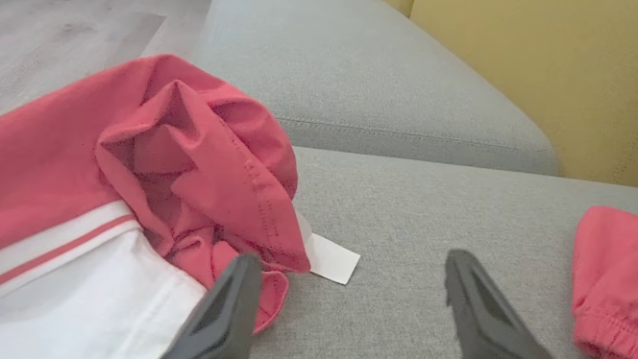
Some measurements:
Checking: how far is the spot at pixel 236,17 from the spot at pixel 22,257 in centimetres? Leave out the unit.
80.4
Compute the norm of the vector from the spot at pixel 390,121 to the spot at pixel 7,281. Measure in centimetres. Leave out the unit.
51.2
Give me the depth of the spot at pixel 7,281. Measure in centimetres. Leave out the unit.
19.6
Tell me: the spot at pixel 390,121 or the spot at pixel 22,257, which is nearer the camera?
spot at pixel 22,257
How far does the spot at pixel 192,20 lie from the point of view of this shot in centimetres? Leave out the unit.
233.7
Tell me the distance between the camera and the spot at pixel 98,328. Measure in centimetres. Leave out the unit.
19.6
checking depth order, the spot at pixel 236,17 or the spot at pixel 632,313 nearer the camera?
spot at pixel 632,313
